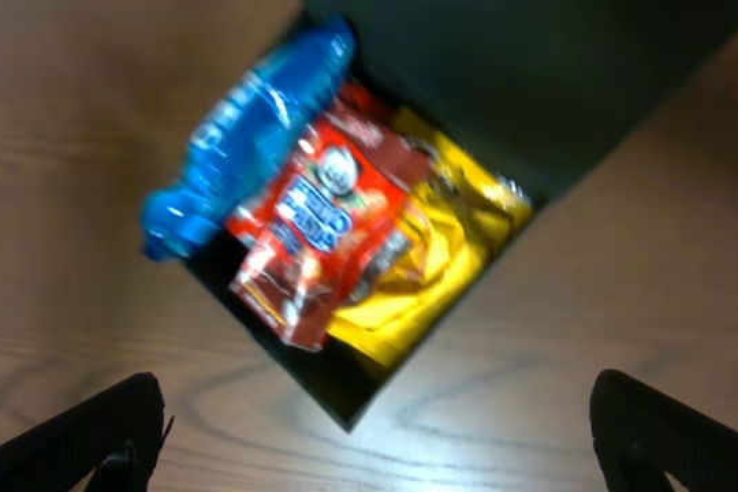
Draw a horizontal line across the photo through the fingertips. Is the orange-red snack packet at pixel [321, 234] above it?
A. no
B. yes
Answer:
B. yes
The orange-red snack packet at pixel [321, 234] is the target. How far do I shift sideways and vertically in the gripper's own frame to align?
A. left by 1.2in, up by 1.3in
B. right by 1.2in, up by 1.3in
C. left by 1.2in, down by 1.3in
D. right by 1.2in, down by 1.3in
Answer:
C. left by 1.2in, down by 1.3in
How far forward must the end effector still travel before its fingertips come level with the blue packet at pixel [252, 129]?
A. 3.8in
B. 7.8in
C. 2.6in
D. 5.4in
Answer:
B. 7.8in
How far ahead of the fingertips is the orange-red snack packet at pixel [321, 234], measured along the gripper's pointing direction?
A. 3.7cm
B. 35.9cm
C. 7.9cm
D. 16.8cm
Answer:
D. 16.8cm
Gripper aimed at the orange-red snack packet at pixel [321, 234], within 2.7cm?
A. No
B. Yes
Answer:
A. No
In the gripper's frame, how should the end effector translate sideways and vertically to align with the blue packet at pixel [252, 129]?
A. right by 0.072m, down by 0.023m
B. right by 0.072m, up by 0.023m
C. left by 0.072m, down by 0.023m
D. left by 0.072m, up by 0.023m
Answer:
D. left by 0.072m, up by 0.023m
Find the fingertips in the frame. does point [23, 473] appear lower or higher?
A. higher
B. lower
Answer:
B. lower
